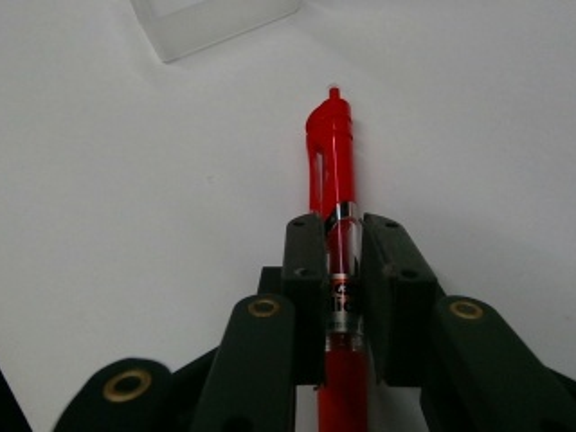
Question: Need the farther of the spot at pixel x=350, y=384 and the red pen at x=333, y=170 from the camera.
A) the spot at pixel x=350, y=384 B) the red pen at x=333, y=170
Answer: B

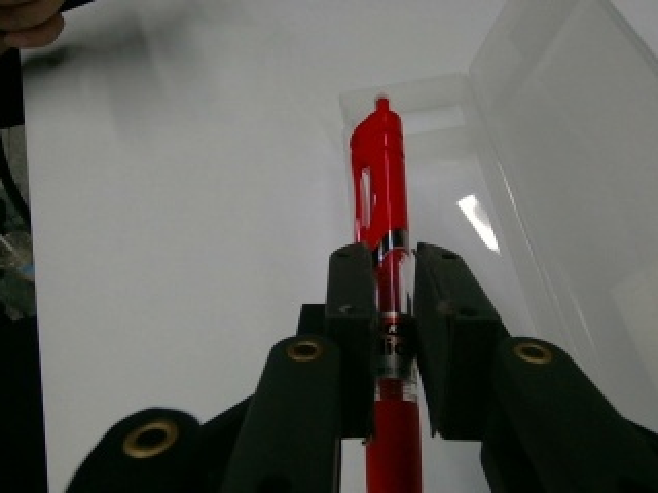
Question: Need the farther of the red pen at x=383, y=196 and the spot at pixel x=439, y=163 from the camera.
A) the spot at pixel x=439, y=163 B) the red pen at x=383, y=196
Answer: A

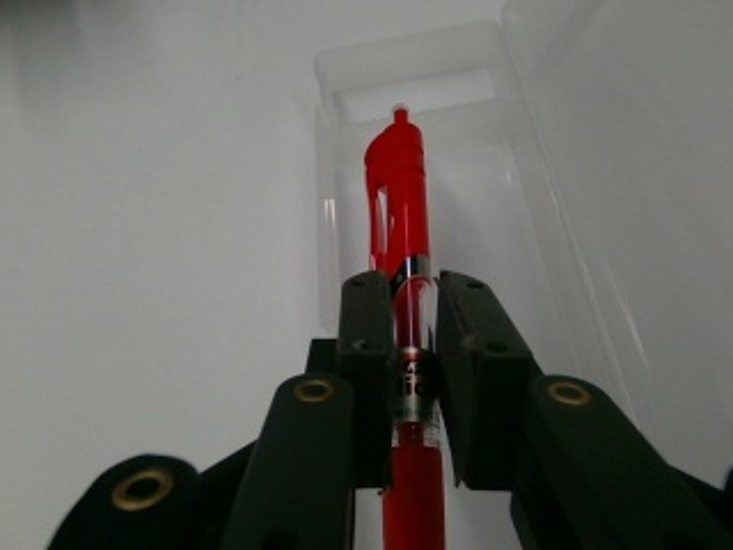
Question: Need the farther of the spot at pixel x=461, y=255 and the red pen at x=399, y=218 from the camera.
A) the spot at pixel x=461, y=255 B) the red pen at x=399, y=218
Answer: A

